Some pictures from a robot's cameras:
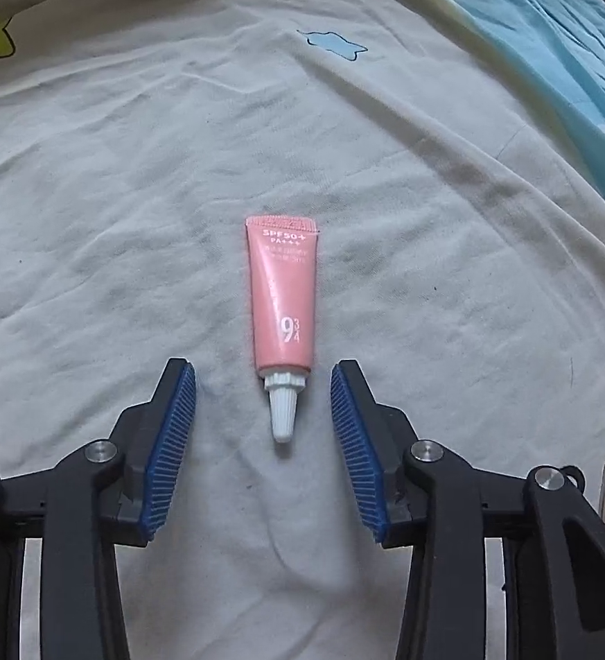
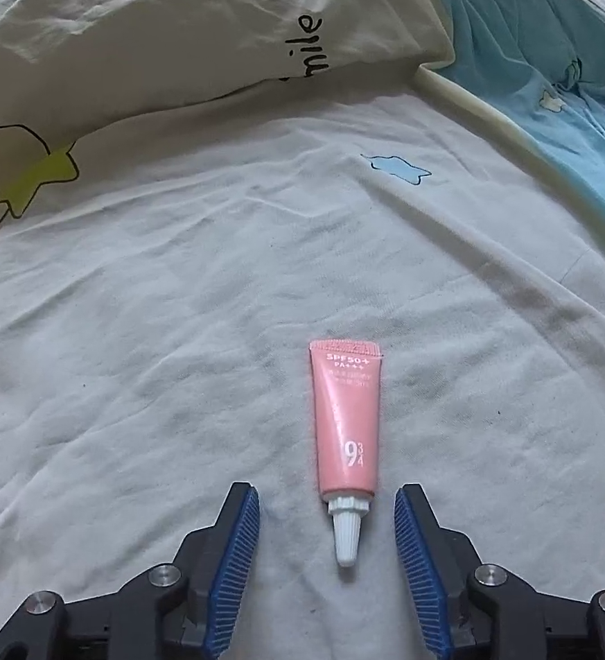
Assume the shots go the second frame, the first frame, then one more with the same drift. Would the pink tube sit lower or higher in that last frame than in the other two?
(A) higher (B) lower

(A)

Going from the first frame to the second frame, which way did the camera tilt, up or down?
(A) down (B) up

(B)

